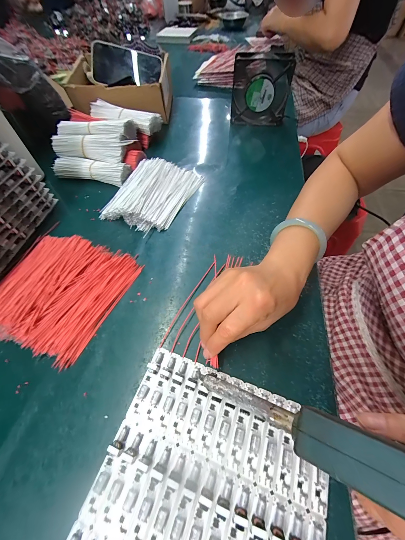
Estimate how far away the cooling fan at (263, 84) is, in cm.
47.4
